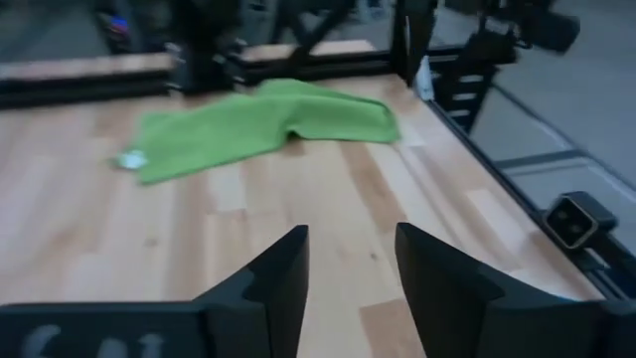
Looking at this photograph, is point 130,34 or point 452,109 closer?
point 452,109

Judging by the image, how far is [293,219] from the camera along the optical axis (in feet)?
1.200

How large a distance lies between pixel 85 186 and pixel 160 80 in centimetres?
26.0

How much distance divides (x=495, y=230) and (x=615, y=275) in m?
0.110

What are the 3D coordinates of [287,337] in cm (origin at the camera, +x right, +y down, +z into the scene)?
(-0.8, 3.6, 7.4)

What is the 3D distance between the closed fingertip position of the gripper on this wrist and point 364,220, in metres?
0.261

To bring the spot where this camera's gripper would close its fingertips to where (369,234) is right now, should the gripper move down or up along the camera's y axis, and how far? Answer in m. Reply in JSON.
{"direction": "down", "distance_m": 0.038}

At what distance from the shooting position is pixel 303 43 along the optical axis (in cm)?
57.1

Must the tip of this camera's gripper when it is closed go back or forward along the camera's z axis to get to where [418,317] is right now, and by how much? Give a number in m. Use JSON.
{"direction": "back", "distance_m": 0.023}

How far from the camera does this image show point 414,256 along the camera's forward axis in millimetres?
88

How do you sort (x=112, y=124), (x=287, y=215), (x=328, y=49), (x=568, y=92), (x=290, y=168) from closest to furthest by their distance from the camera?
(x=287, y=215)
(x=290, y=168)
(x=112, y=124)
(x=328, y=49)
(x=568, y=92)

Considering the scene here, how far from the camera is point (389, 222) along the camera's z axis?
0.365 m

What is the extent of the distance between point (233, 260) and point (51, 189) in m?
0.260

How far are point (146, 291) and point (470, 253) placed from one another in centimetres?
32.3

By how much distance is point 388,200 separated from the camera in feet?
1.279

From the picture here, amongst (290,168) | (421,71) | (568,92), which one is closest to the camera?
(290,168)

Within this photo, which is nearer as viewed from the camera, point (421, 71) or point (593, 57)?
point (421, 71)

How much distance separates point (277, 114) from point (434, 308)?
0.416 meters

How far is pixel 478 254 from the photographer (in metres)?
0.335

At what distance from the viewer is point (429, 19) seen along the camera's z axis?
321 mm

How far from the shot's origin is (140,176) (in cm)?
40.8

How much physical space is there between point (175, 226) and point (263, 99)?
219mm

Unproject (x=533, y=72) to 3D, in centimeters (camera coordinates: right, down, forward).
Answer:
(179.2, -93.0, 268.9)

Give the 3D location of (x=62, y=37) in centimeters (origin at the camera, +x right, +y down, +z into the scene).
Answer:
(-220.6, -123.5, 271.3)

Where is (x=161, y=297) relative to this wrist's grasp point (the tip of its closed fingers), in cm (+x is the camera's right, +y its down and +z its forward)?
(-15.7, 8.7, 18.4)

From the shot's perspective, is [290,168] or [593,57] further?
[593,57]

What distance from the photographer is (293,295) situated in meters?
0.078
